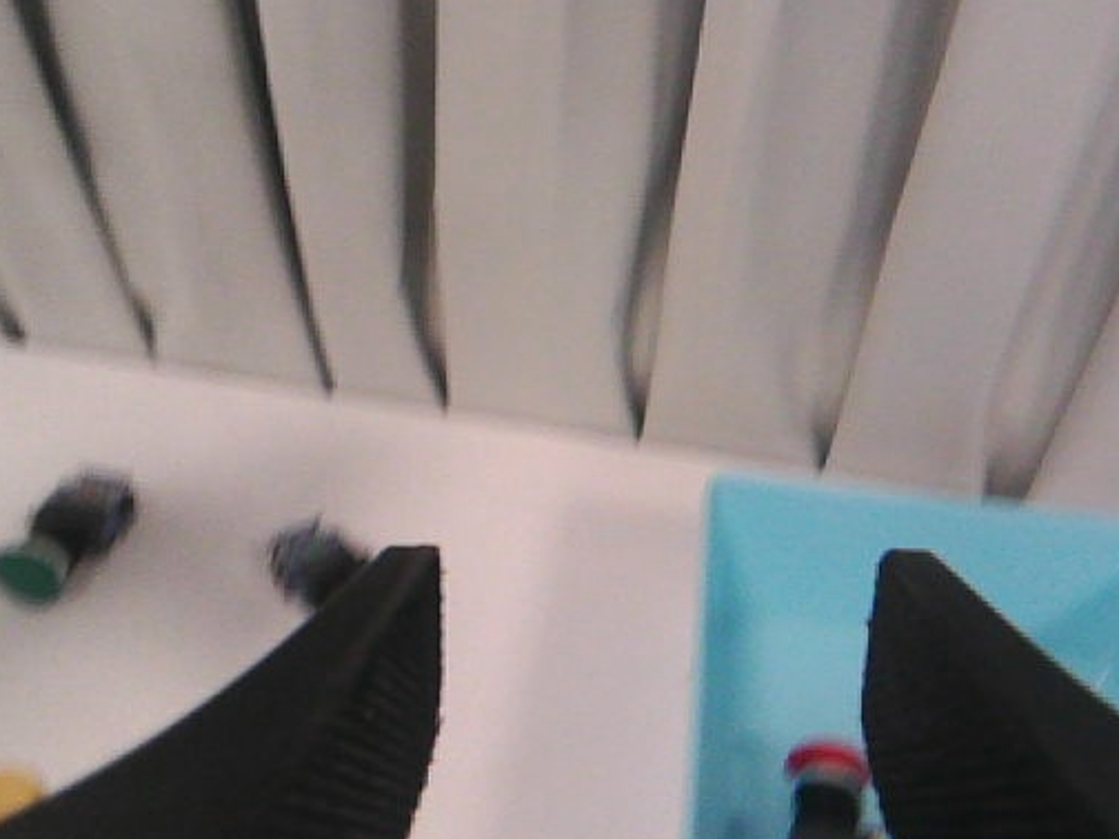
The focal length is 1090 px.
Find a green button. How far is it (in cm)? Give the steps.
Location: (29, 567)
Opposite edges: (16, 595), (45, 538)
Size in the image = √((45 − 16)² + (595 − 538)²) = 64 px
Real size ≈ 3.3 cm
Depth = focal length × real size ÷ size in the image = 1090 × 3.3 ÷ 64 = 56.2 cm
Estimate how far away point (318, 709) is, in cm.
8.0
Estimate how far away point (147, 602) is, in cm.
57.9
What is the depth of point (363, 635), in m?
0.091
